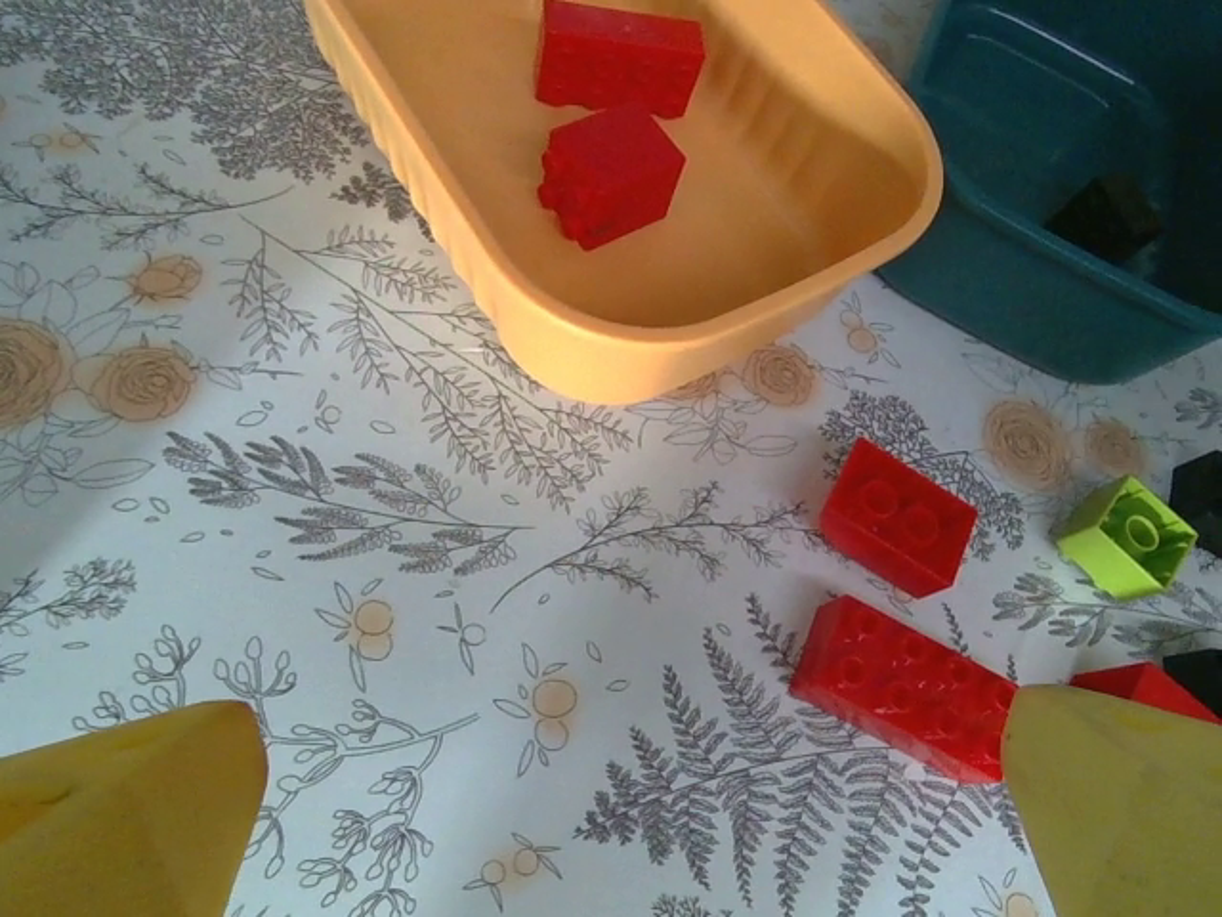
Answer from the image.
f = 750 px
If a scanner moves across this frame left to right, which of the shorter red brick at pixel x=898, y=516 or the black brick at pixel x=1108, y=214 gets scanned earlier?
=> the shorter red brick
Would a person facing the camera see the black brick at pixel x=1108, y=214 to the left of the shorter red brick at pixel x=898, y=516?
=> yes
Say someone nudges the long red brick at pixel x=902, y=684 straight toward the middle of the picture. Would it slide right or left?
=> left
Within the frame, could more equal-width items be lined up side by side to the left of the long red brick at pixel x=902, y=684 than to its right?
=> yes
